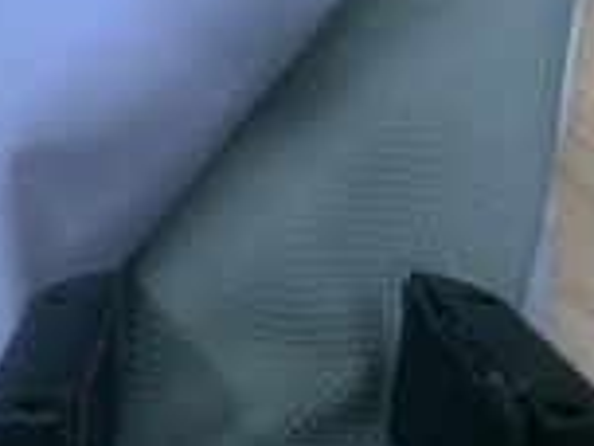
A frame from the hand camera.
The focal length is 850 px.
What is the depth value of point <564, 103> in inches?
5.6 inches or so.
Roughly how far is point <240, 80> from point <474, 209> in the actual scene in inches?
approx 1.3 inches
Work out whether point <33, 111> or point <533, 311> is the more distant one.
Point <533, 311> lies farther out.
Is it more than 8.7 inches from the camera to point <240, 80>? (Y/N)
N.
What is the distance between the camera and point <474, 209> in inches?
Looks like 4.1 inches.
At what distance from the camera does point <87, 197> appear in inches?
Close to 3.4 inches.
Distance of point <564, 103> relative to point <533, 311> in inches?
Roughly 1.4 inches.
